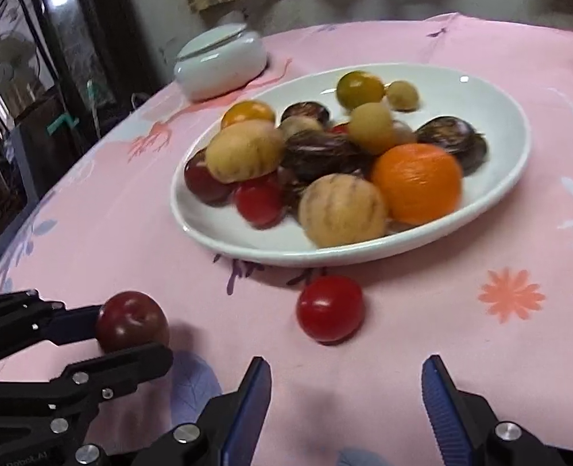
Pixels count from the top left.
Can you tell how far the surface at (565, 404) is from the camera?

It's roughly 9.7 centimetres from the lens.

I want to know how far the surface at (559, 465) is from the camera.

5.1 centimetres or so.

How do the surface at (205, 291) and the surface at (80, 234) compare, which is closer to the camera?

The surface at (205, 291), it seems.

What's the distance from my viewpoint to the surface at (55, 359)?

I'd say 22.2 centimetres.

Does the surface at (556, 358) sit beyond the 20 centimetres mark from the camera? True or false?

false

